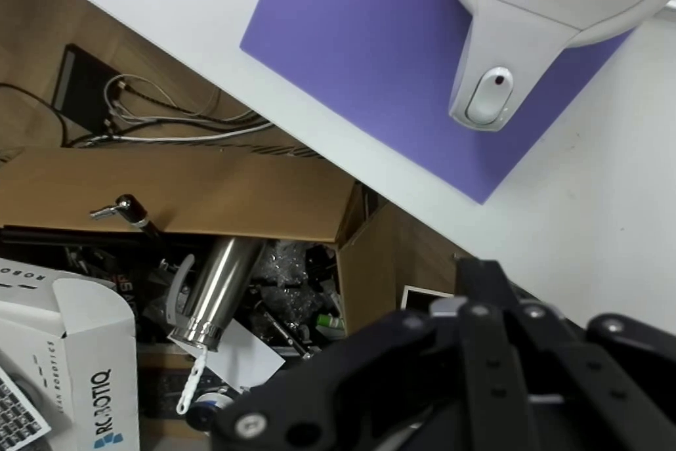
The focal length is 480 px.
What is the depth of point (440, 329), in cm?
12.7
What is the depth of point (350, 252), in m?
0.846
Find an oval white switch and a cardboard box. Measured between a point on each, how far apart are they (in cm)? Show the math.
Oval white switch: pixel (489, 98), depth ≈ 24.0 cm
Cardboard box: pixel (234, 190), depth ≈ 90.2 cm
Gap across the image ≈ 34.6 cm
Depth gap = 90.2 - 24.0 = 66.2 cm
Total distance = √(gap across the image² + depth gap²) = √(34.6² + 66.2²) = 74.7 cm
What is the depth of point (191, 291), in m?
0.842
